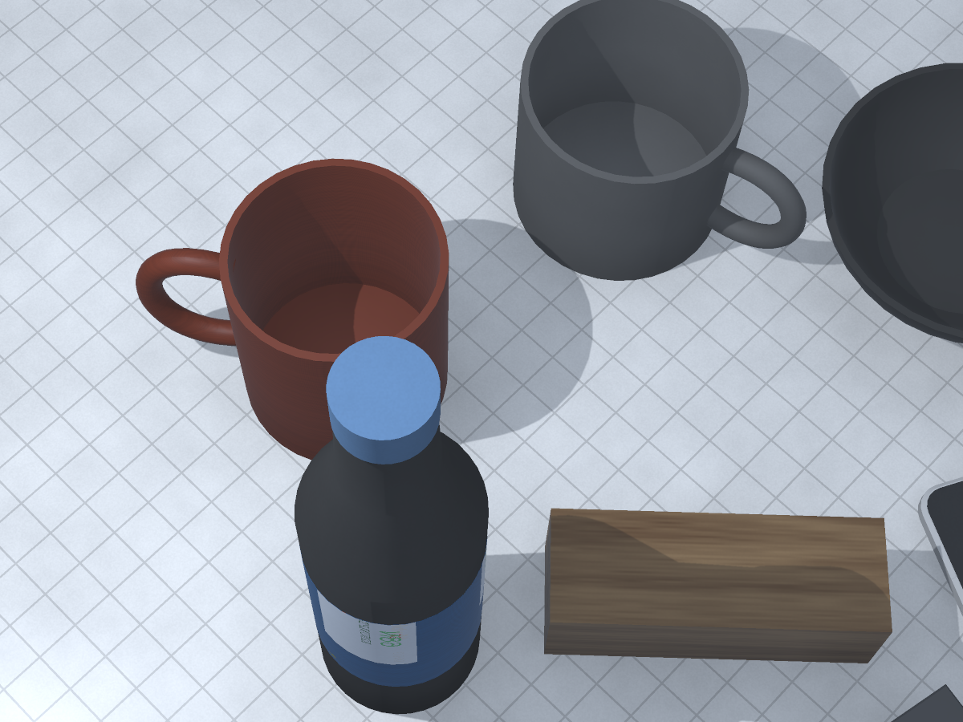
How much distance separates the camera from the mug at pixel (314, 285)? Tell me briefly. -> Depth: 29.4 inches.
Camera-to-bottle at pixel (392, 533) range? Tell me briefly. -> I'd estimate 21.0 inches.
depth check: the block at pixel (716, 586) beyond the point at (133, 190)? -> no
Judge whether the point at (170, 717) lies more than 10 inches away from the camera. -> yes
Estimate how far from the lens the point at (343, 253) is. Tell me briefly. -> About 28.7 inches from the camera.
